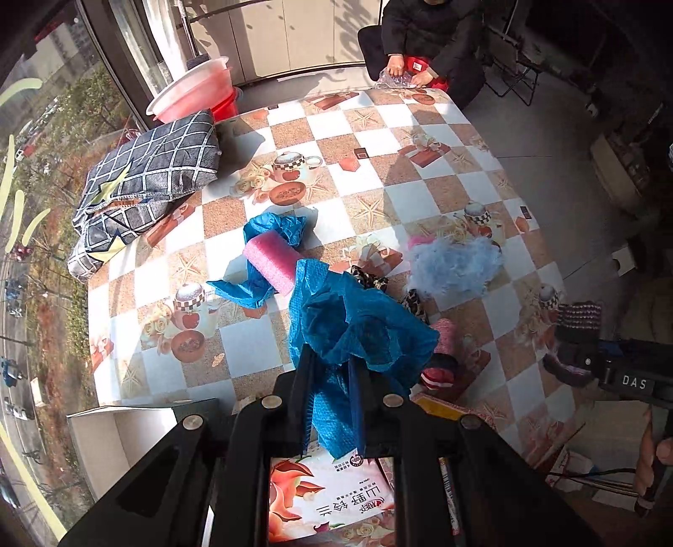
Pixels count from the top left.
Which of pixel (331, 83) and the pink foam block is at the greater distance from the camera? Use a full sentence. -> Of pixel (331, 83) and the pink foam block, the more distant from the viewpoint is pixel (331, 83).
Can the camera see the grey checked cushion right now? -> Yes.
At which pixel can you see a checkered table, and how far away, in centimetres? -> (416, 194), 33.9 centimetres
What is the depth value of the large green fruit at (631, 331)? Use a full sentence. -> The camera can't see the large green fruit from here.
